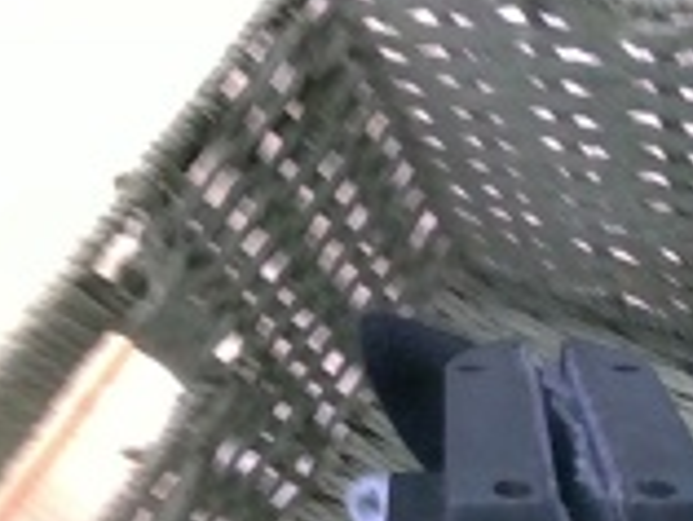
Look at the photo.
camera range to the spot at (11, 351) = 18 cm.
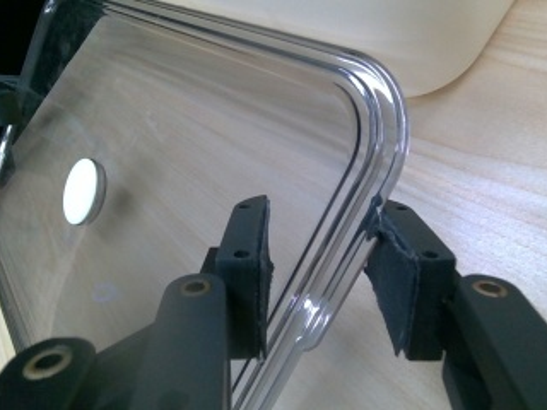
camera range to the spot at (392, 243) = 8 cm.
